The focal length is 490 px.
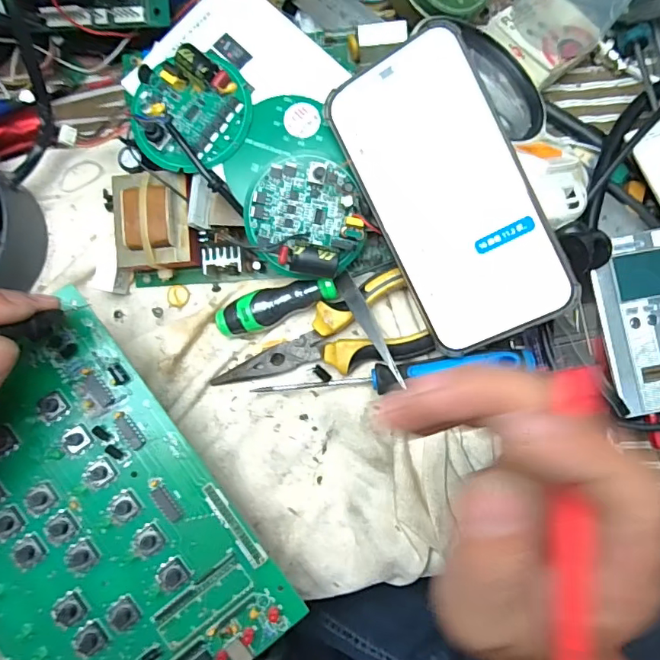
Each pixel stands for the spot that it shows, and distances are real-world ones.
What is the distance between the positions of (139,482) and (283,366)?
0.105 m

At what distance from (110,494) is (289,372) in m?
0.121

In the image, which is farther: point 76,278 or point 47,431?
point 76,278

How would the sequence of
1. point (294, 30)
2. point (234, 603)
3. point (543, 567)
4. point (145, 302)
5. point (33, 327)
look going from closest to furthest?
point (543, 567), point (33, 327), point (234, 603), point (294, 30), point (145, 302)

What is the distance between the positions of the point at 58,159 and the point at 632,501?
0.378 meters

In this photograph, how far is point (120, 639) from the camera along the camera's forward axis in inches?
9.79

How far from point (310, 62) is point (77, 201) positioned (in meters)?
0.184

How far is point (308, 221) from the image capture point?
287mm

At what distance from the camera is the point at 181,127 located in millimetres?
288

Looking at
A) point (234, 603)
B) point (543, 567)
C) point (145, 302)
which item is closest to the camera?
point (543, 567)

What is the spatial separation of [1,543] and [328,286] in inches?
8.59

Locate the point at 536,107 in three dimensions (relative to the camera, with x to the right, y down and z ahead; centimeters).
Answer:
(12.9, -13.9, 30.7)

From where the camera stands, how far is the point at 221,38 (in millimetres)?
293

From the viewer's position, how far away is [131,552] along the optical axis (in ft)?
0.835

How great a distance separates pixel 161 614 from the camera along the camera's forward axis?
252 mm

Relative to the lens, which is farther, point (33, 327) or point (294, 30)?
point (294, 30)

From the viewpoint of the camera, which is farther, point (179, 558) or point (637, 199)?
point (637, 199)

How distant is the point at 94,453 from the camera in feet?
0.853

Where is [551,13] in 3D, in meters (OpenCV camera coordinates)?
(0.144, -0.206, 0.319)

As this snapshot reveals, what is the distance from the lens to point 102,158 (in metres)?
0.337

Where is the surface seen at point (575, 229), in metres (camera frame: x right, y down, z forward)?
(0.134, -0.055, 0.269)

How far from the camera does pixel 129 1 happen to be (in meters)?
0.305

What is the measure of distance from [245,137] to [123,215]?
8.7cm
